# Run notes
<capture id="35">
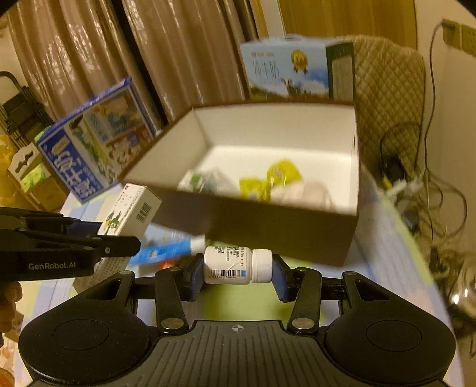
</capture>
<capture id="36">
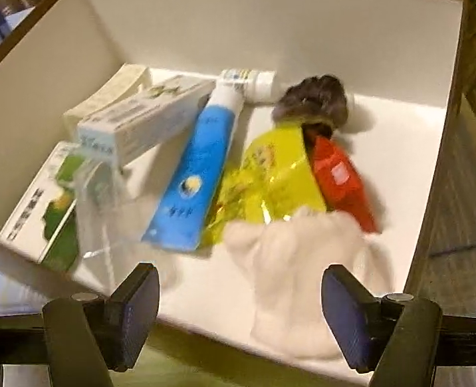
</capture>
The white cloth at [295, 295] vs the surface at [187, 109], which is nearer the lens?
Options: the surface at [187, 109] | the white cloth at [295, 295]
the white cloth at [295, 295]

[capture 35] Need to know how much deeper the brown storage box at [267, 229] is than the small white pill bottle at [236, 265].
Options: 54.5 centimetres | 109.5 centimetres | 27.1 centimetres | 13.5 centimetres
13.5 centimetres

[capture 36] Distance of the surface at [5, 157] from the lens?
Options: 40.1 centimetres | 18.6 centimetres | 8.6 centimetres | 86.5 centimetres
40.1 centimetres

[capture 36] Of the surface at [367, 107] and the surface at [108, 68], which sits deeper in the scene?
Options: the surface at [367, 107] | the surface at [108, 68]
the surface at [108, 68]

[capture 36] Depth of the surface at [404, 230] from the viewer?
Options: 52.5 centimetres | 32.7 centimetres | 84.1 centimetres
32.7 centimetres

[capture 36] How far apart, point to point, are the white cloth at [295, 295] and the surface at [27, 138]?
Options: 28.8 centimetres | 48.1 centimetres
28.8 centimetres

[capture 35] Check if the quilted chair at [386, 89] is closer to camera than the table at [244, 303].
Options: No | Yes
No

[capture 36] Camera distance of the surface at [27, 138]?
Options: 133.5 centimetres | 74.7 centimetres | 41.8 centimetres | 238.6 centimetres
41.8 centimetres

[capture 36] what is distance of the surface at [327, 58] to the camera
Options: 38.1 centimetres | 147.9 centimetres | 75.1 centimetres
38.1 centimetres

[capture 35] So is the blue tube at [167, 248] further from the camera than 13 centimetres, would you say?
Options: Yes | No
Yes

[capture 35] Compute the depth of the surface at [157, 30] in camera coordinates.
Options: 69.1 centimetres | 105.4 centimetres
105.4 centimetres

